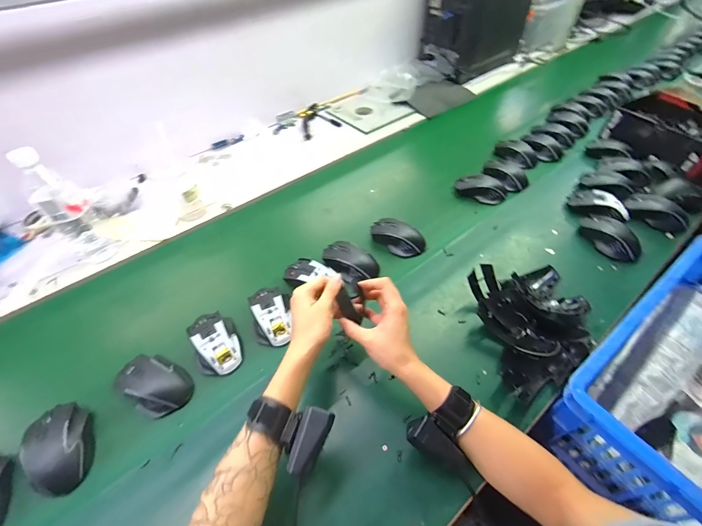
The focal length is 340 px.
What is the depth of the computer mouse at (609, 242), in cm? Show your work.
Edge pixels: (578, 222), (641, 253)
Physical size ≈ 14.2 cm
Size in pixels = sqrt((641 - 578)^2 + (253 - 222)^2) = 70 px
Distance = focal length * physical size / size in pixels = 340 * 14.2 / 70 = 69.0 cm
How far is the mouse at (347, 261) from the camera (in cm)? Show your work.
Edge pixels: (327, 246), (378, 277)
Physical size ≈ 11.7 cm
Size in pixels = sqrt((378 - 327)^2 + (277 - 246)^2) = 60 px
Distance = focal length * physical size / size in pixels = 340 * 11.7 / 60 = 66.3 cm
